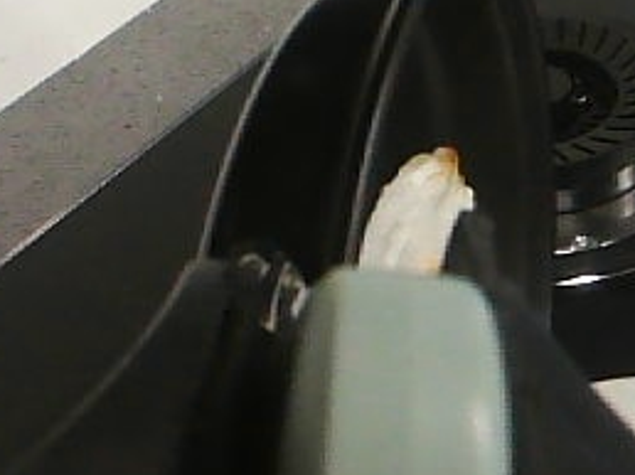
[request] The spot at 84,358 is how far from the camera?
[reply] 51.6 centimetres
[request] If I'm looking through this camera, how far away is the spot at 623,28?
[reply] 59.9 centimetres
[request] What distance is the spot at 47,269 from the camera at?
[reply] 56.2 centimetres
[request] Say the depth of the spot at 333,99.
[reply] 16.1 centimetres
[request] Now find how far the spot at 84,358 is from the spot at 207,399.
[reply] 43.1 centimetres
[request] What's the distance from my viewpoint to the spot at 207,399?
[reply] 9.5 centimetres
